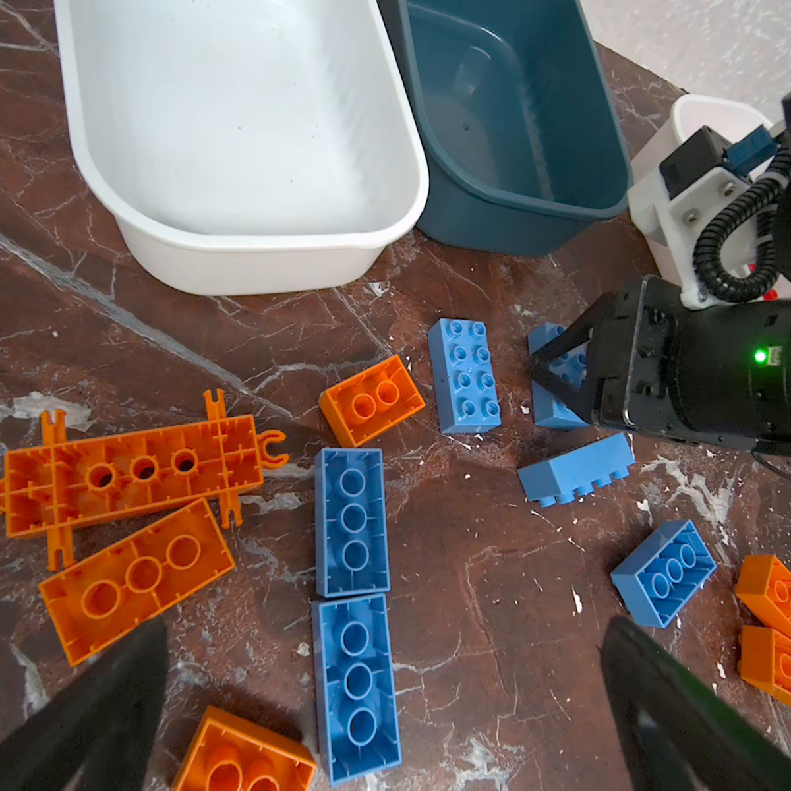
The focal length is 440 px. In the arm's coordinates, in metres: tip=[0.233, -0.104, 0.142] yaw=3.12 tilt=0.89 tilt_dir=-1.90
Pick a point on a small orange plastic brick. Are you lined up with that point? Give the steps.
Small orange plastic brick: at (366, 405)
Going straight down, the gripper lands at: (278, 609)
Error right in the picture ≈ 0.036 m
Error up in the picture ≈ 0.094 m
Picture right, in the arm's axes = (cos(yaw), sin(yaw)) = (cos(3.12), sin(3.12)) = (-1.000, 0.022)
Picture up, in the arm's axes = (-sin(yaw), cos(yaw)) = (-0.022, -1.000)
Move = error right * picture right + error up * picture up = 0.036 * (-1.000, 0.022) + 0.094 * (-0.022, -1.000) = (-0.038, -0.093) m
New position = tip + move = (0.233, -0.104) + (-0.038, -0.093) = (0.195, -0.197) m
Length of the move = sqrt((-0.038)^2 + (-0.093)^2) = 0.100 m
Lined up (within 0.02 m)? 0.100 >= 0.02, so no
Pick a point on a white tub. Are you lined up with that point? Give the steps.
White tub: at (242, 130)
Going straight down, the gripper lands at: (278, 609)
Error right in the picture ≈ -0.044 m
Error up in the picture ≈ 0.261 m
Picture right, in the arm's axes = (cos(yaw), sin(yaw)) = (cos(3.12), sin(3.12)) = (-1.000, 0.022)
Picture up, in the arm's axes = (-sin(yaw), cos(yaw)) = (-0.022, -1.000)
Move = error right * picture right + error up * picture up = -0.044 * (-1.000, 0.022) + 0.261 * (-0.022, -1.000) = (0.038, -0.262) m
New position = tip + move = (0.233, -0.104) + (0.038, -0.262) = (0.271, -0.366) m
Length of the move = sqrt(0.038^2 + (-0.262)^2) = 0.265 m
Lined up (within 0.02 m)? 0.265 >= 0.02, so no
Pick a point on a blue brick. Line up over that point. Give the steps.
Blue brick: at (664, 572)
Going straight down, the gripper lands at: (278, 609)
Error right in the picture ≈ 0.228 m
Error up in the picture ≈ 0.014 m
Picture right, in the arm's axes = (cos(yaw), sin(yaw)) = (cos(3.12), sin(3.12)) = (-1.000, 0.022)
Picture up, in the arm's axes = (-sin(yaw), cos(yaw)) = (-0.022, -1.000)
Move = error right * picture right + error up * picture up = 0.228 * (-1.000, 0.022) + 0.014 * (-0.022, -1.000) = (-0.228, -0.009) m
New position = tip + move = (0.233, -0.104) + (-0.228, -0.009) = (0.005, -0.113) m
Length of the move = sqrt((-0.228)^2 + (-0.009)^2) = 0.228 m
Already lined up (within 0.02 m)? 0.228 >= 0.02, so no
